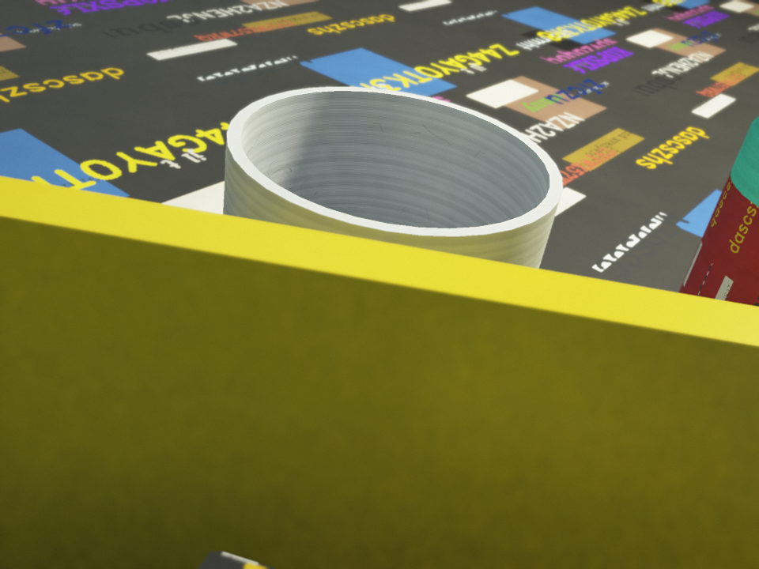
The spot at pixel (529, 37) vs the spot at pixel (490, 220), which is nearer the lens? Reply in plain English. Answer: The spot at pixel (490, 220) is nearer.
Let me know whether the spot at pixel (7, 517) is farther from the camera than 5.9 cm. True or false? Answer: true
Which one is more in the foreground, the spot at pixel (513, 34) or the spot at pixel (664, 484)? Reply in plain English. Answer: The spot at pixel (664, 484), I think.
